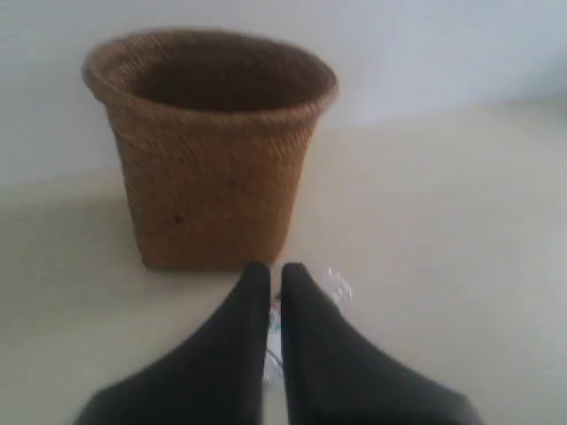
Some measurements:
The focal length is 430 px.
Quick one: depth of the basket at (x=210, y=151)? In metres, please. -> Estimated at 0.376 m.
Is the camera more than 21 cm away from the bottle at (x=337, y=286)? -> Yep.
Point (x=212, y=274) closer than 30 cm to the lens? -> Nope.
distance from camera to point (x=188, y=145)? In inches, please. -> Maybe 14.7 in.
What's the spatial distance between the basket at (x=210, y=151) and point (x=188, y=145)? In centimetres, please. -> That's roughly 1.9 cm.
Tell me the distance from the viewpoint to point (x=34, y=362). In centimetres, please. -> It's about 42.0 cm away.
